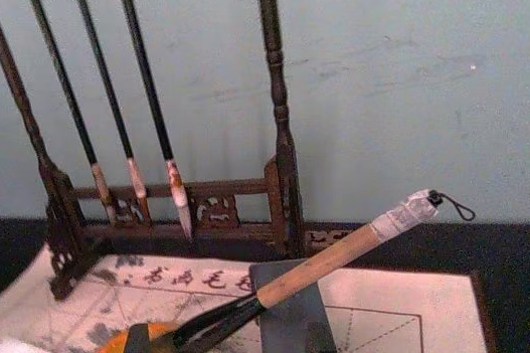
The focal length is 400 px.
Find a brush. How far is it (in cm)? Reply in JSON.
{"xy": [206, 330], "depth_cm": 26.8}
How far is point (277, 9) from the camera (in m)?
0.273
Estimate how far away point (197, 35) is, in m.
0.413
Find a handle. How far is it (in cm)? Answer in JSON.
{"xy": [416, 209], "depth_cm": 20.2}
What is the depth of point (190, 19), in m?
0.408
